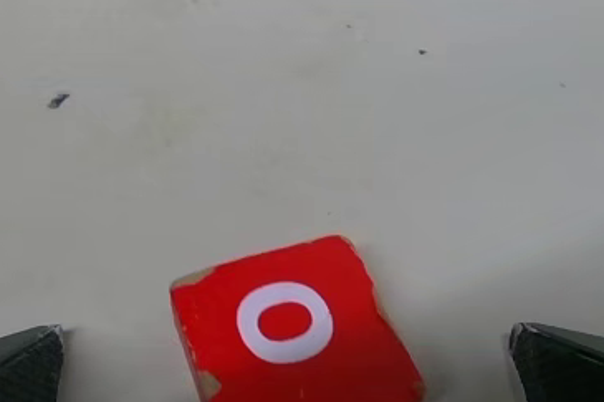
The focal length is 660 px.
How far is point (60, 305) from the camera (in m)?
0.11
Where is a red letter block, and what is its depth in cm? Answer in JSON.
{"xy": [303, 369], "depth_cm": 9.5}
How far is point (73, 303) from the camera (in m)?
0.11
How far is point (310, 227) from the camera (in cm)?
12.0
